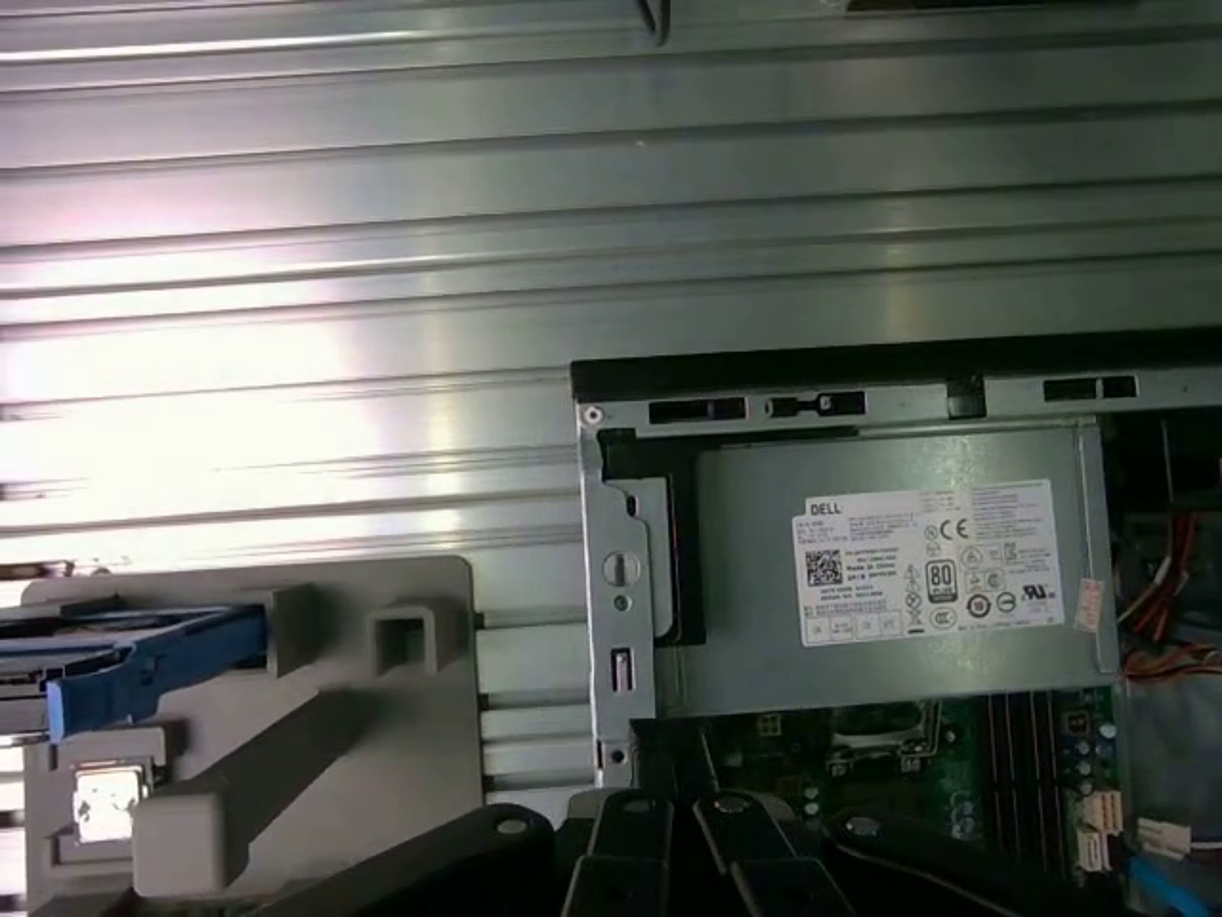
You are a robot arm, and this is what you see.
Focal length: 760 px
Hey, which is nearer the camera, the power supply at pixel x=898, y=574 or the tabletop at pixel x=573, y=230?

the power supply

